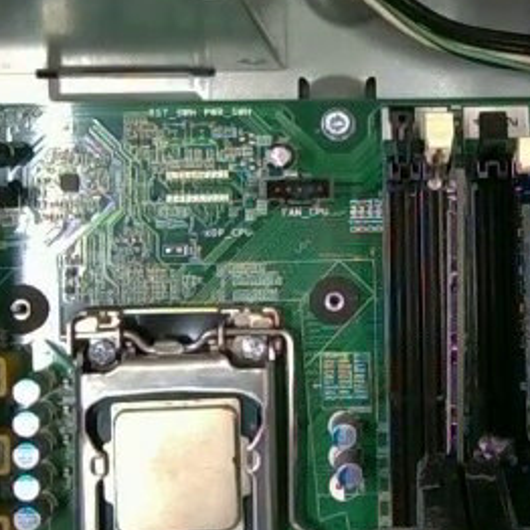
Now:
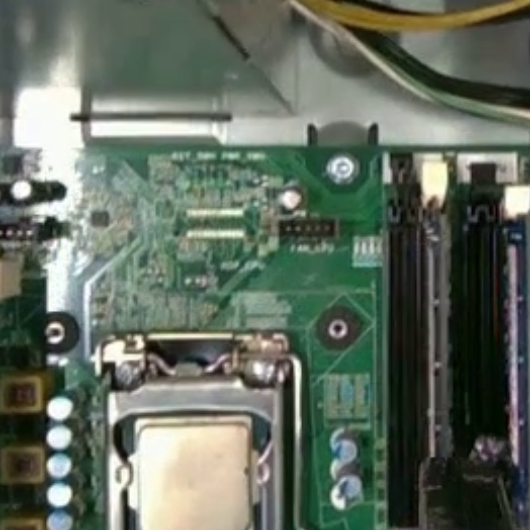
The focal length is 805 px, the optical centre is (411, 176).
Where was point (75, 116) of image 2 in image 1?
[42, 72]
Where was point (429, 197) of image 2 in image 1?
[434, 151]
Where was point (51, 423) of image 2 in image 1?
[17, 409]
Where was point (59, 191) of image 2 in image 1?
[24, 152]
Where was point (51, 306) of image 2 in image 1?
[17, 280]
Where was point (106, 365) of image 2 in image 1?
[77, 344]
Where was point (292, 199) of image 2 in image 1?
[281, 156]
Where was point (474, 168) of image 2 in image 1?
[483, 120]
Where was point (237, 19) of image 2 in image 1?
out of view
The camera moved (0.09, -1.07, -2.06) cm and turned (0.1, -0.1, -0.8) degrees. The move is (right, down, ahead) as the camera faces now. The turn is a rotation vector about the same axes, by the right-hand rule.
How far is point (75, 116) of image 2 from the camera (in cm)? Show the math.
Same point in image 1: (42, 72)
Lens distortion: small
Without the rotation = (42, 72) rotated by (-0.1, 0.1, 0.8) degrees = (45, 68)
Disparity in y = 68 − 116 = -48 px
Pixels from centre = 68 − 176 = -108 px
Depth = (focal length × move down − pixels from centre × move ahead) / disparity = (805 × (-1.07) − (-108) × (-2.06)) / (-48) = (-861.35 − 222.48) / (-48) = -1083.83 / (-48) = 22.6 cm
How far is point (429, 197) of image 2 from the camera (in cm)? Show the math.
Same point in image 1: (434, 151)
Lens distortion: small
Without the rotation = (434, 151) rotated by (-0.1, 0.1, 0.8) degrees = (436, 153)
Disparity in y = 153 − 197 = -44 px
Pixels from centre = 153 − 176 = -23 px
Depth = (focal length × move down − pixels from centre × move ahead) / disparity = (805 × (-1.07) − (-23) × (-2.06)) / (-44) = (-861.35 − 47.38) / (-44) = -908.73 / (-44) = 20.7 cm
